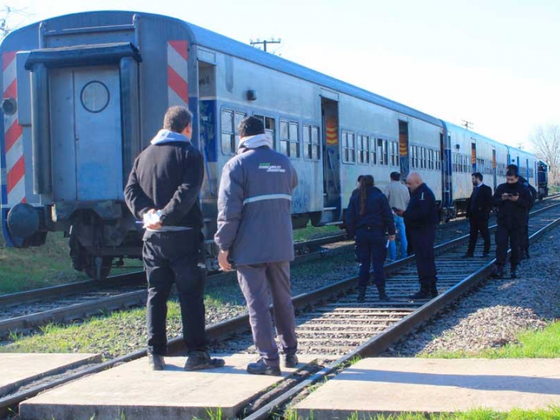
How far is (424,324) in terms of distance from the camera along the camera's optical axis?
9105 mm

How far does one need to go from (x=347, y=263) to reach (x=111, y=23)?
6.98 meters

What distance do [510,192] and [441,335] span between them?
4.87 metres

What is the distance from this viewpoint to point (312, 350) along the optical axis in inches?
299

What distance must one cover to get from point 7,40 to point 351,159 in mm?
8315

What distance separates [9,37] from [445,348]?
7.89 metres

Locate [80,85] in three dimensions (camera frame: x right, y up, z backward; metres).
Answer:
(-2.78, 1.74, -11.38)

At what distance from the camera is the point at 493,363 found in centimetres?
606

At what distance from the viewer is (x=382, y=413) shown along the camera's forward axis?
15.2 ft

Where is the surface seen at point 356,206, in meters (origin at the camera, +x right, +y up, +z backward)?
(0.99, 0.05, -10.55)

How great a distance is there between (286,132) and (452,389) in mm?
9410

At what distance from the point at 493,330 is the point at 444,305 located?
5.64 ft

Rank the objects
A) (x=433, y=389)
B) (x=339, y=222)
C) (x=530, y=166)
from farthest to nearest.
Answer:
(x=530, y=166), (x=339, y=222), (x=433, y=389)

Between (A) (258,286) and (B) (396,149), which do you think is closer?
(A) (258,286)

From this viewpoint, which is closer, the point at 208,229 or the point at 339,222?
the point at 208,229

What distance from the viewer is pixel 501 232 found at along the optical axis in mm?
12806

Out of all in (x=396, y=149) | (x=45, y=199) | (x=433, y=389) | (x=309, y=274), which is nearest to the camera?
(x=433, y=389)

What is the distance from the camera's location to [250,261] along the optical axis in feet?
19.0

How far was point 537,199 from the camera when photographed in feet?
184

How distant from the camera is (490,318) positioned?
9.27 meters

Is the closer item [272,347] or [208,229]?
[272,347]

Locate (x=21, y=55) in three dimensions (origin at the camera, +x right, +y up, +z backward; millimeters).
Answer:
(-3608, 2160, -11421)

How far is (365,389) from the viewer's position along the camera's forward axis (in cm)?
524
